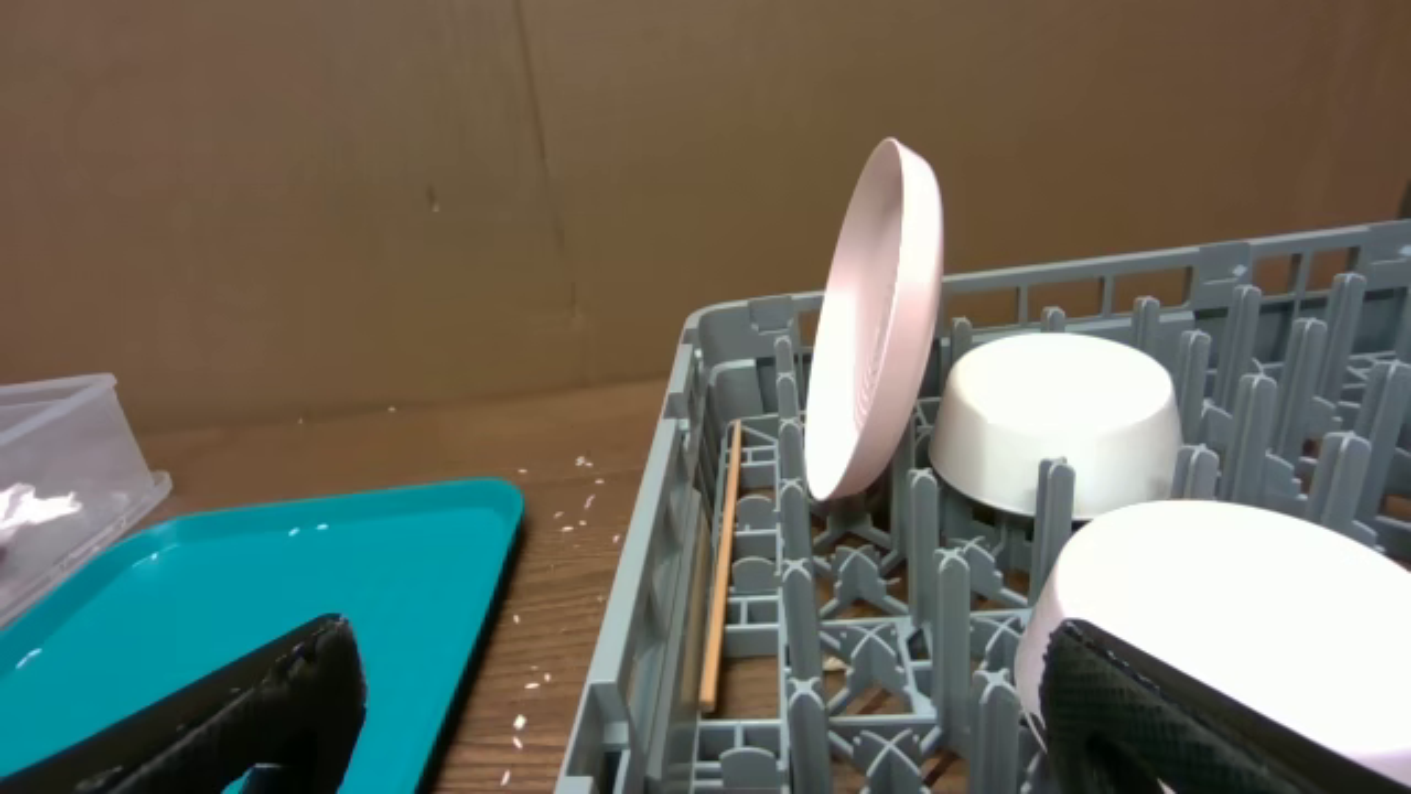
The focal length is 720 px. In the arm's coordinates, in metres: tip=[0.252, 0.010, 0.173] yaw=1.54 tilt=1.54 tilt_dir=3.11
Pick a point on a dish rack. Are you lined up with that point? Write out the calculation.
Dish rack: at (889, 576)
Spot straight below the gripper: below the image
Gap right in the image ≈ 0.068 m
Gap up in the image ≈ 0.213 m
Image right, in the arm's axes = (cos(yaw), sin(yaw)) = (cos(1.54), sin(1.54)) = (0.031, 1.000)
Image up, in the arm's axes = (-sin(yaw), cos(yaw)) = (-1.000, 0.031)
Move = gap right · image right + gap up · image up = 0.068 · (0.031, 1.000) + 0.213 · (-1.000, 0.031) = (-0.211, 0.075) m
New position = tip + move = (0.252, 0.010) + (-0.211, 0.075) = (0.041, 0.085) m
Distance to move = √((-0.211)² + 0.075²) = 0.224 m
Lined up (within 0.02 m)? 0.224 ≥ 0.02, so no
